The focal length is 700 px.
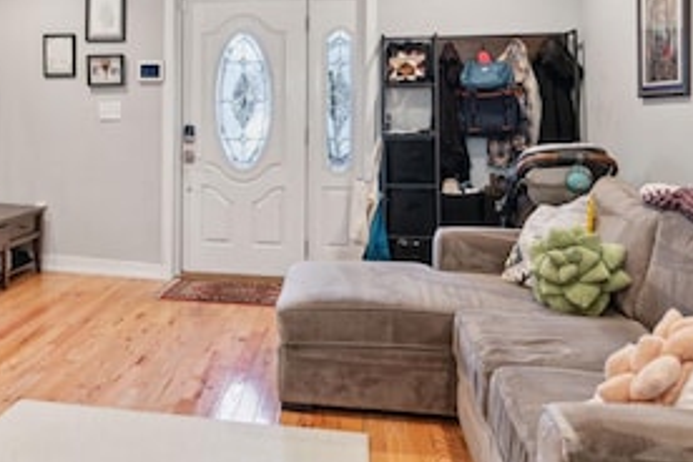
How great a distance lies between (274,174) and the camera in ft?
15.9

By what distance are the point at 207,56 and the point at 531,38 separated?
2.10 meters

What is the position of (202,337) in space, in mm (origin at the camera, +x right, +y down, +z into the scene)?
(-782, 550, 3751)

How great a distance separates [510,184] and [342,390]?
169 cm

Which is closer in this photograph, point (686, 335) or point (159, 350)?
point (686, 335)

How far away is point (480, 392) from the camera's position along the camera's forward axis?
95.4 inches

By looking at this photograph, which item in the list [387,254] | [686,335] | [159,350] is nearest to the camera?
[686,335]

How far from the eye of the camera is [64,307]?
13.4 feet

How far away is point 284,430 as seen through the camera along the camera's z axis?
110 inches

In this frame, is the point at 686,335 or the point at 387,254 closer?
the point at 686,335

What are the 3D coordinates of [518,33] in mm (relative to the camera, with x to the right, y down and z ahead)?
(1053, -1272, 4608)

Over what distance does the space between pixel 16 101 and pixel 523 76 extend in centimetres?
345

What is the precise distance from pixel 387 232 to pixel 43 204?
7.98 ft

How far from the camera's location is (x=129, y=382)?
310cm

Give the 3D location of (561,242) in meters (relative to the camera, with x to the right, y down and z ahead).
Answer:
(0.79, 0.02, 2.98)

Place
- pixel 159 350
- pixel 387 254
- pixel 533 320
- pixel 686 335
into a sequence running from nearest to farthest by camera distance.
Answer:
1. pixel 686 335
2. pixel 533 320
3. pixel 159 350
4. pixel 387 254

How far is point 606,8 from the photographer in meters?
4.12

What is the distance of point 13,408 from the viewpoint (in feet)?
9.02

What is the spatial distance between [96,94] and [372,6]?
6.61 ft

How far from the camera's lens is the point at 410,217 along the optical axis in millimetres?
4564

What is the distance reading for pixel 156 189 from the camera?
4787mm

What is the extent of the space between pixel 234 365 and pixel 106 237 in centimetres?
196

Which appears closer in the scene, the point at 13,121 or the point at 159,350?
the point at 159,350
